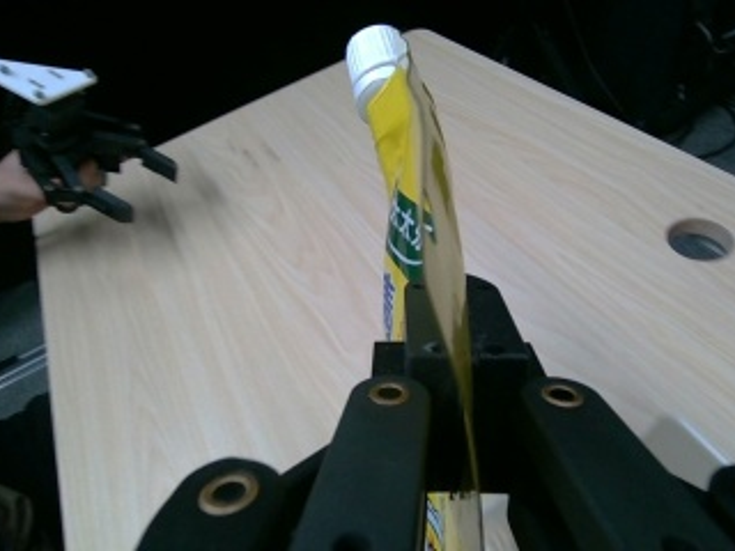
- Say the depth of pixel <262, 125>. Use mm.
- 671 millimetres
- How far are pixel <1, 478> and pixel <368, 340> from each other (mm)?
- 394 millimetres
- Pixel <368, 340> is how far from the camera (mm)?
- 400 millimetres
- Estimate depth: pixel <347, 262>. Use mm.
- 463 millimetres
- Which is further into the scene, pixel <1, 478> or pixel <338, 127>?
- pixel <338, 127>
